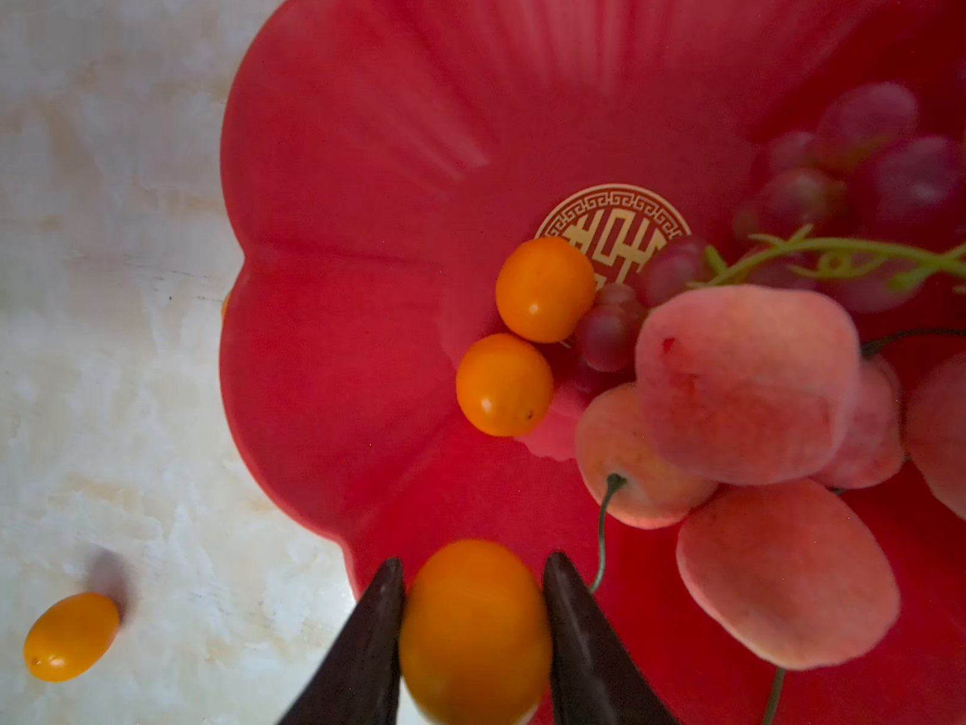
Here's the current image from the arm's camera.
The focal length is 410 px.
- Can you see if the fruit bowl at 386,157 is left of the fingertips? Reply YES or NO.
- YES
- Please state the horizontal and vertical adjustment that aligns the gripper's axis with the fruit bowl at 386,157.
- 30 millimetres to the left and 78 millimetres up
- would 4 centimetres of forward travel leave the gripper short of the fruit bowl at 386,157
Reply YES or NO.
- YES
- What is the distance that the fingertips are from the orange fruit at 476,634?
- Approx. 18 millimetres
